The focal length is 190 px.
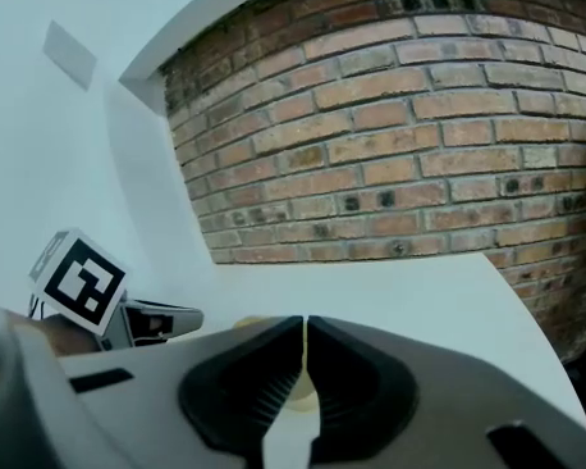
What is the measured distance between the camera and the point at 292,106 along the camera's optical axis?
15.00 inches

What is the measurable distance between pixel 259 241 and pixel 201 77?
501mm

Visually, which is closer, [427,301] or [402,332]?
[402,332]

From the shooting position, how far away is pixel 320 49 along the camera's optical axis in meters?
0.31

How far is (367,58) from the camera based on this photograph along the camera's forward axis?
0.28 m

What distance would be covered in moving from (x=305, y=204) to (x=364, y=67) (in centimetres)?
32.7

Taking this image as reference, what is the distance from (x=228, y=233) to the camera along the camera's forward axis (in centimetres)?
59.4

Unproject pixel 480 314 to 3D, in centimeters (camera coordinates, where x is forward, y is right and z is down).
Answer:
(20.7, 28.2, 12.7)

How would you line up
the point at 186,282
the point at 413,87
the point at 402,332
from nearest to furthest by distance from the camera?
the point at 402,332
the point at 413,87
the point at 186,282

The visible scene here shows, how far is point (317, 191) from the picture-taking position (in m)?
0.43

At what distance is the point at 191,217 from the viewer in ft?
2.03

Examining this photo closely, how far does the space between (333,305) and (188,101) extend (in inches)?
26.08

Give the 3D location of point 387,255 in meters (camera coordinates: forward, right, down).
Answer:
(0.426, 0.222, 0.052)

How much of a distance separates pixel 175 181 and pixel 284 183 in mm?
378

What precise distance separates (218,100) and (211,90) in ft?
0.13

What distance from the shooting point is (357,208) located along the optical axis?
16.28 inches

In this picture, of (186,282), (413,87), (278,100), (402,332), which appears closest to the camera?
(402,332)

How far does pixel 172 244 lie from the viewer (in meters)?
0.56

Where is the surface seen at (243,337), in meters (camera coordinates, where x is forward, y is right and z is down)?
(0.084, -0.023, 0.048)

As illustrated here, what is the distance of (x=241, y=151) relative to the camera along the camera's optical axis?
46.9 cm

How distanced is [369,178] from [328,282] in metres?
0.24

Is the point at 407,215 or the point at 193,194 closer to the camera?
the point at 407,215

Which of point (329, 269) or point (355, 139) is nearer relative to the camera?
point (355, 139)
